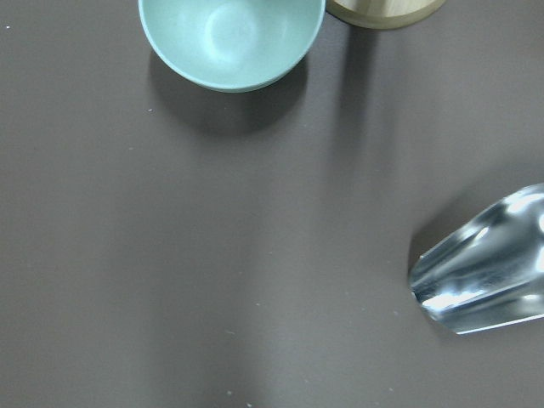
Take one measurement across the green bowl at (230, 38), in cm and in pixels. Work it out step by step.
True size ≈ 11.9 cm
Edges: (151, 46), (311, 46)
Apparent size = 311 − 151 = 160 px
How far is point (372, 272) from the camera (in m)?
0.333
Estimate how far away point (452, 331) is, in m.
0.333
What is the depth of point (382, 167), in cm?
33.6
